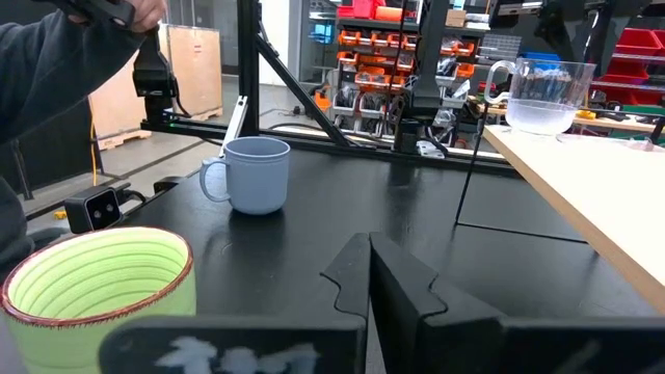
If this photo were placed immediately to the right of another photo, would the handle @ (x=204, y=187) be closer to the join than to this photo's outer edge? yes
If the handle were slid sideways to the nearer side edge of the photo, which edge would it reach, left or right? left
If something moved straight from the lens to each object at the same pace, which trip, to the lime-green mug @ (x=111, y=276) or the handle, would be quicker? the lime-green mug
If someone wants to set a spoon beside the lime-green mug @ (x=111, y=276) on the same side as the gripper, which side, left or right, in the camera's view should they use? right
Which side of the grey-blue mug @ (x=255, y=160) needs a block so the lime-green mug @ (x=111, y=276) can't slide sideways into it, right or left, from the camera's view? left
